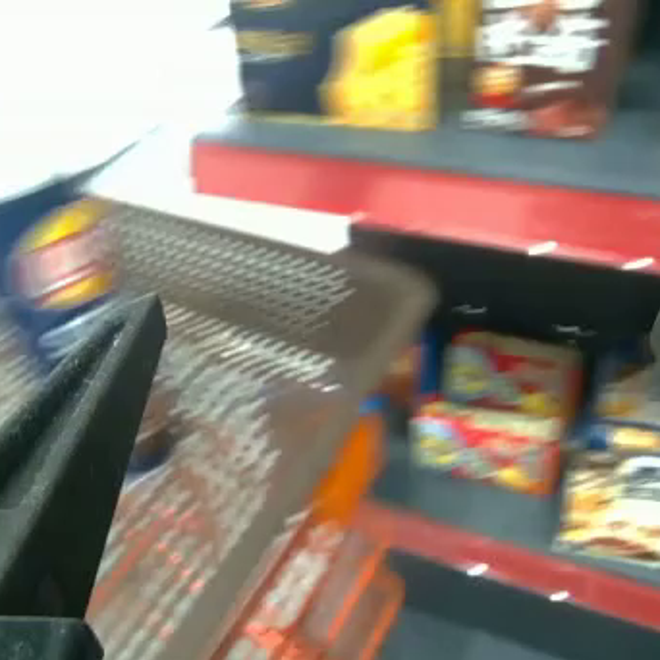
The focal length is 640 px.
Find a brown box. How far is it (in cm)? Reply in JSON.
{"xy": [549, 41], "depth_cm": 39.5}
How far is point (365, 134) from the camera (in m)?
0.456
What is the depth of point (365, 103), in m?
0.453
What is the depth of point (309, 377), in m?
0.428
